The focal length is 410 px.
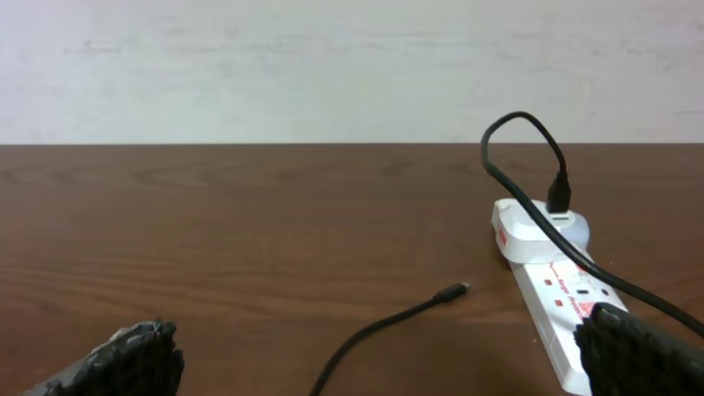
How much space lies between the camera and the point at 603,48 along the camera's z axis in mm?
538

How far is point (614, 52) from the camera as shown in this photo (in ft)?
1.771

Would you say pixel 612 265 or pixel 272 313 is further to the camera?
pixel 612 265

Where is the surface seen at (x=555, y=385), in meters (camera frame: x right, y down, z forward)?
(0.133, 0.122, 0.261)

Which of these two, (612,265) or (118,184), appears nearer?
(612,265)

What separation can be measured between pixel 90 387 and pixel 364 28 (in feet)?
1.788

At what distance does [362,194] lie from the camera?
487mm

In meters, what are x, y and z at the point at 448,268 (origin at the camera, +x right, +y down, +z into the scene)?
(0.087, 0.064, 0.367)

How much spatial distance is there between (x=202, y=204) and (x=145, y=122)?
231 mm

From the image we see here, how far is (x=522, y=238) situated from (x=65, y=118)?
65.7 centimetres

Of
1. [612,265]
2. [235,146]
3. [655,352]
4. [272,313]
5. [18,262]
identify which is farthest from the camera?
[235,146]

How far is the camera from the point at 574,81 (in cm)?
56.1

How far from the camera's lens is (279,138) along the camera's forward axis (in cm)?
62.6

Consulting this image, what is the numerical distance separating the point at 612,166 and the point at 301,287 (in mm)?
449

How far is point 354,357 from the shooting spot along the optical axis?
286 mm

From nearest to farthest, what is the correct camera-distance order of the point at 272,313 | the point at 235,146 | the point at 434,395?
the point at 434,395
the point at 272,313
the point at 235,146

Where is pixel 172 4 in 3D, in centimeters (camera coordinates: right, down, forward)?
(-23.4, -25.2, 54.2)

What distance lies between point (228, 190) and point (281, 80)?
184 millimetres

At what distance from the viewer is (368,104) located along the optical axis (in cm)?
59.4

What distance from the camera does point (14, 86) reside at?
60.4 centimetres

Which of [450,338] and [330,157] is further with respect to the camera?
[330,157]

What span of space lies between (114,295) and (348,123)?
14.85 inches

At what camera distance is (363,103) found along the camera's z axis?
594 mm
